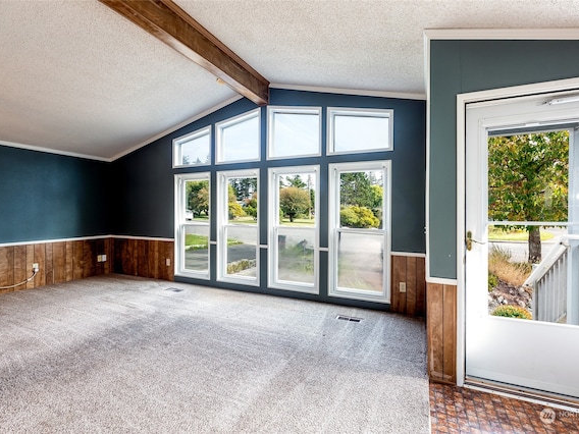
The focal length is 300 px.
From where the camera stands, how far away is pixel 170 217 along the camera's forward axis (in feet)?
18.3

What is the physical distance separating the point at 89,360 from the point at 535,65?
4.17m

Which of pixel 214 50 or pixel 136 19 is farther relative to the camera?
pixel 214 50

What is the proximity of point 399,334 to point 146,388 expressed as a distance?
2.38 meters

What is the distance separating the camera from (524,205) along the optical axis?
2.23 m

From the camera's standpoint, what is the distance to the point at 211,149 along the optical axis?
16.8ft

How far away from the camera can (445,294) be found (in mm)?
2357

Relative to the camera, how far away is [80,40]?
2.84 meters

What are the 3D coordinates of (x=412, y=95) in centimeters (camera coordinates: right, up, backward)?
(150, 149, -371)

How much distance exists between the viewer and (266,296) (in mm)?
4543

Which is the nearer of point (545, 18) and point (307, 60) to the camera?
point (545, 18)

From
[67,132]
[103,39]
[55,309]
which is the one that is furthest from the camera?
[67,132]

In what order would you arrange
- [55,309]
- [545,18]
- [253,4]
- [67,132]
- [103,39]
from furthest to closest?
1. [67,132]
2. [55,309]
3. [103,39]
4. [253,4]
5. [545,18]

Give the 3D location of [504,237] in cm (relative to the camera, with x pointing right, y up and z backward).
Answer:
(162, -16, -229)

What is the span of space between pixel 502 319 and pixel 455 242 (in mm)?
653

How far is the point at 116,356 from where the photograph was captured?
8.83 feet

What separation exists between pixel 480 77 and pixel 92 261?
6720mm

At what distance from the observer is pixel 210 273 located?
5168 mm

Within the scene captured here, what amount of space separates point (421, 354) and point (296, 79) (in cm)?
350

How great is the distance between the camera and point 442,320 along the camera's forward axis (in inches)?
93.3

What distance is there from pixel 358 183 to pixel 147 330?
3.09 metres

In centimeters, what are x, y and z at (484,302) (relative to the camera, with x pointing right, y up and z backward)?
(149, -65, -232)

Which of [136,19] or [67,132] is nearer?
[136,19]
